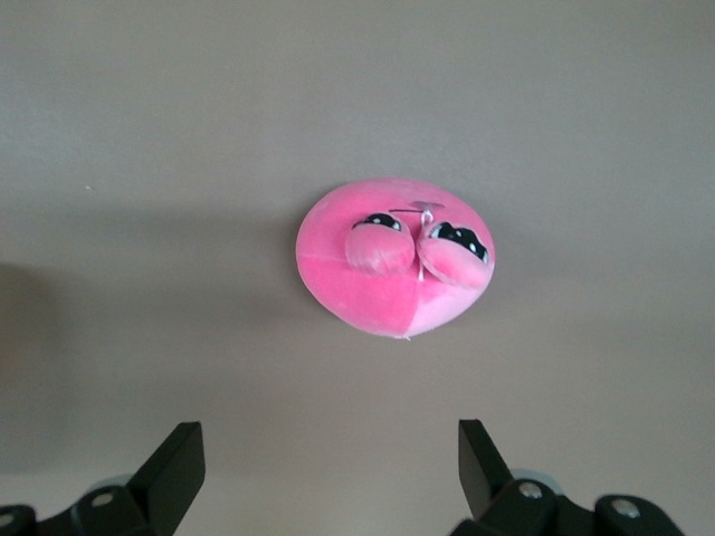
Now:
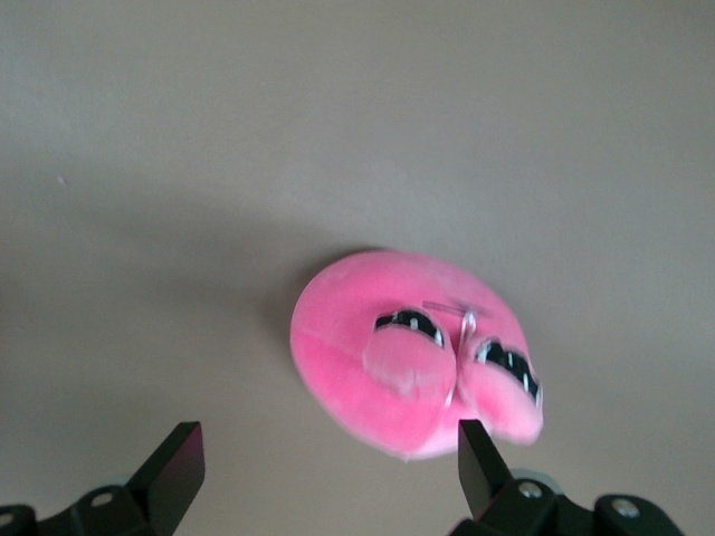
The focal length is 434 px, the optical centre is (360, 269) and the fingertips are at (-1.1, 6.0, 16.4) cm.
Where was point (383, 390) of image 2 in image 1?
[366, 277]
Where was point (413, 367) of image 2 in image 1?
[378, 248]
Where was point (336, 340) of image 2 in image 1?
[329, 254]
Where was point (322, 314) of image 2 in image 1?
[315, 239]
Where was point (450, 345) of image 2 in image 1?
[408, 231]
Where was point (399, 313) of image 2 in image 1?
[367, 218]
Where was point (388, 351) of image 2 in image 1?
[358, 242]
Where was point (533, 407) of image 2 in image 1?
[480, 262]
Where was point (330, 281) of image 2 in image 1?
[316, 213]
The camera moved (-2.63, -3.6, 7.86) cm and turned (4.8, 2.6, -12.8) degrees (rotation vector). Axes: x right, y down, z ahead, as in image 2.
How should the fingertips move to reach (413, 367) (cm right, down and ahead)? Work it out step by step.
In image 1: (378, 248)
Lens distortion: small
Without the rotation = (378, 248) rotated by (-4.8, -2.6, 12.8) degrees = (359, 286)
Disparity in y = 286 - 367 = -81 px
Pixels from centre = 286 - 269 = 17 px
Depth = (focal length * move down - pixels from centre * move ahead) / disparity = (434 * (-3.6) - 17 * 7.86) / (-81) = (-1562.4 - 133.62) / (-81) = -1696.02 / (-81) = 20.9 cm
Right of the camera = (x - centre x) * depth / focal length = (413 - 360) * 20.9 / 434 = 2.6 cm
Down from the camera = (y - centre y) * depth / focal length = (367 - 269) * 20.9 / 434 = 4.7 cm
Offset = (right, down, depth) - fingertips = (2.6, 4.7, 20.9) - (-1.1, 6.0, 16.4) = (3.7, -1.3, 4.5) cm
Between the fingers? no
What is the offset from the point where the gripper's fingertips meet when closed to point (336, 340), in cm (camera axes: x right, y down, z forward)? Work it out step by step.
In image 1: (329, 254)
Lens distortion: small
Without the rotation = (329, 254) rotated by (-4.8, -2.6, 12.8) degrees = (309, 281)
Disparity in y = 281 - 340 = -59 px
Pixels from centre = 281 - 269 = 12 px
Depth = (focal length * move down - pixels from centre * move ahead) / disparity = (434 * (-3.6) - 12 * 7.86) / (-59) = (-1562.4 - 94.32) / (-59) = -1656.72 / (-59) = 28.1 cm
Right of the camera = (x - centre x) * depth / focal length = (336 - 360) * 28.1 / 434 = -1.6 cm
Down from the camera = (y - centre y) * depth / focal length = (340 - 269) * 28.1 / 434 = 4.6 cm
Offset = (right, down, depth) - fingertips = (-1.6, 4.6, 28.1) - (-1.1, 6.0, 16.4) = (-0.5, -1.4, 11.7) cm
Between the fingers? no
